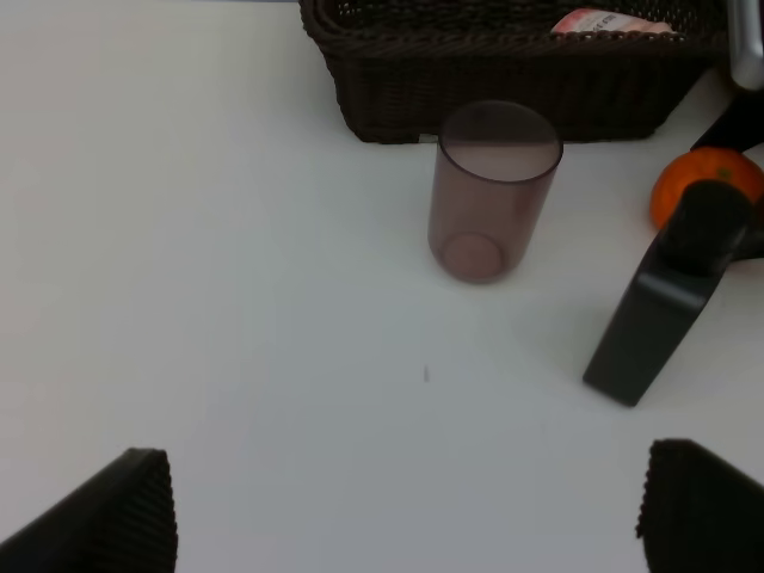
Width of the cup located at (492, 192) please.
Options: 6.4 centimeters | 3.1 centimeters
6.4 centimeters
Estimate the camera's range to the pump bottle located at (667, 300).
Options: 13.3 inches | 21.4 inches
13.3 inches
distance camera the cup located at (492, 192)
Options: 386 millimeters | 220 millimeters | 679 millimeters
386 millimeters
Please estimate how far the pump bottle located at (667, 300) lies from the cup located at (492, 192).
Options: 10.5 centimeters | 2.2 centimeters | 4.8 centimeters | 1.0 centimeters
10.5 centimeters
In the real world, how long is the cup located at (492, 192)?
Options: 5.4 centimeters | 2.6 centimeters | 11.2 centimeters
11.2 centimeters
